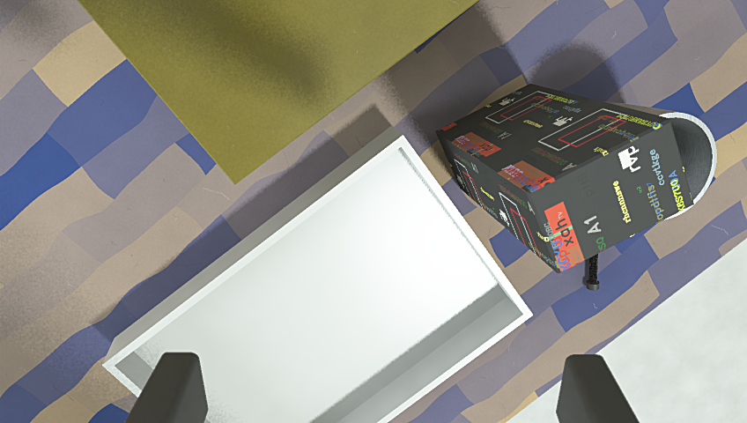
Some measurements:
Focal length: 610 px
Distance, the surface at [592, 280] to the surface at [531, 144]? approximately 12 centimetres
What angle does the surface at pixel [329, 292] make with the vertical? approximately 90 degrees
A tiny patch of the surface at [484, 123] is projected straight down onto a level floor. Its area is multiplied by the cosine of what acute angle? approximately 90 degrees
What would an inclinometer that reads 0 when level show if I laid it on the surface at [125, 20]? approximately 0 degrees
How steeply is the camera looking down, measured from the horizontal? approximately 70 degrees
